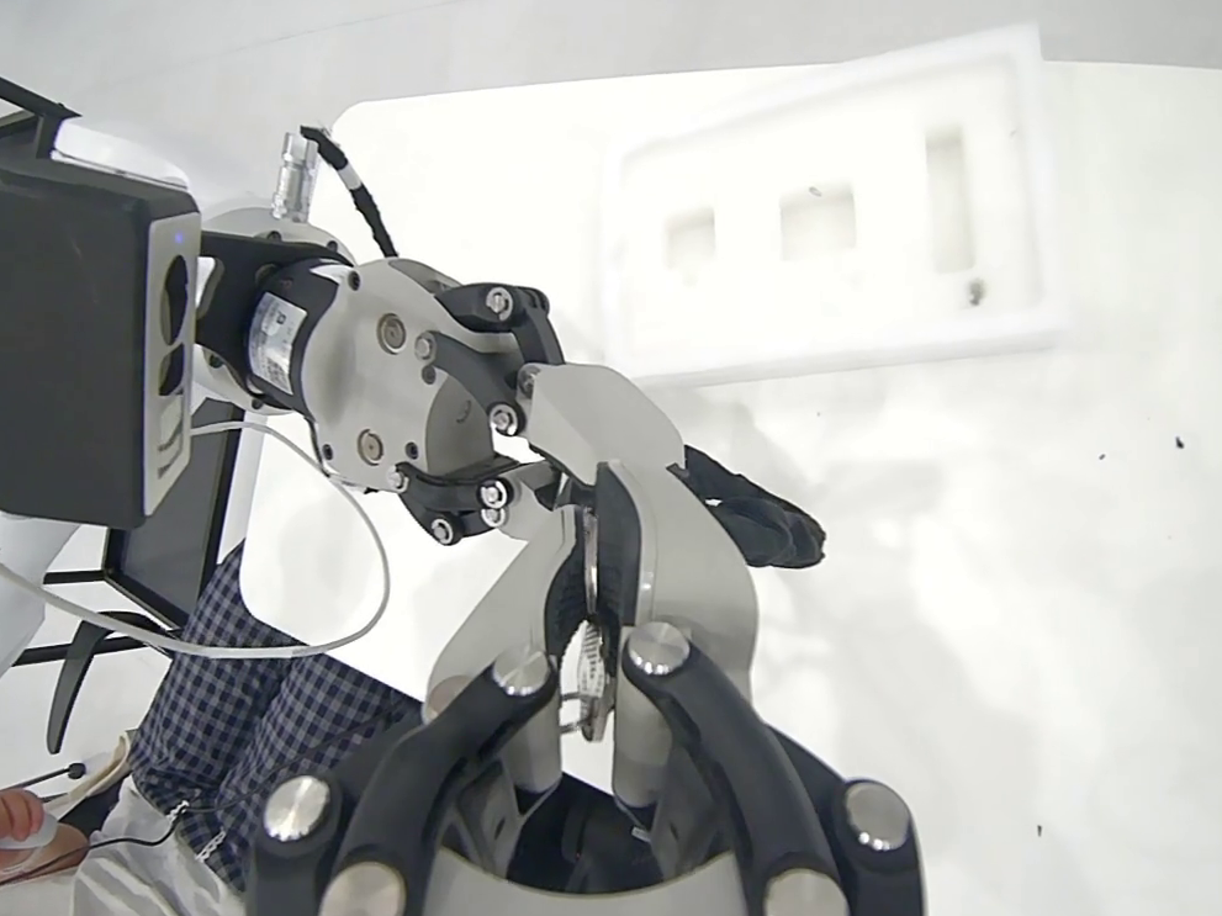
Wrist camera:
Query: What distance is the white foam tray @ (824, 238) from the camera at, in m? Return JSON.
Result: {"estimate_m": 0.407}
